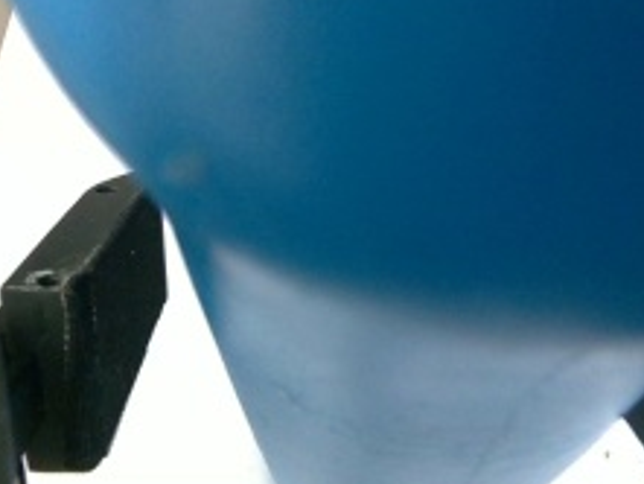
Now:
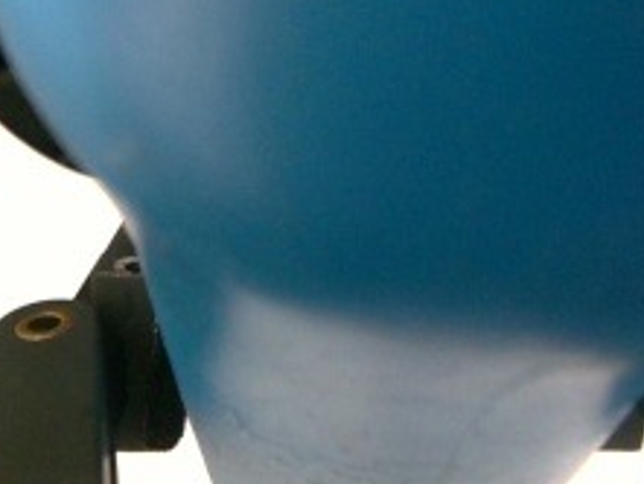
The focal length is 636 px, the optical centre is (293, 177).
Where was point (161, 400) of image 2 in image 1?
on the gripper
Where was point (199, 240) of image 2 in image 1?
moved
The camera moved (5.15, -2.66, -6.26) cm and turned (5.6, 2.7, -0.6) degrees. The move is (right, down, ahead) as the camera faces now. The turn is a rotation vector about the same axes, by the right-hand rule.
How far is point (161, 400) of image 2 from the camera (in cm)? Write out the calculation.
In image 1: it moves with the camera, so can't triangulate
Depth ≈ 7.9 cm
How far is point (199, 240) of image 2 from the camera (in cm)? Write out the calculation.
In image 1: it moved, so can't triangulate
Depth ≈ 4.8 cm
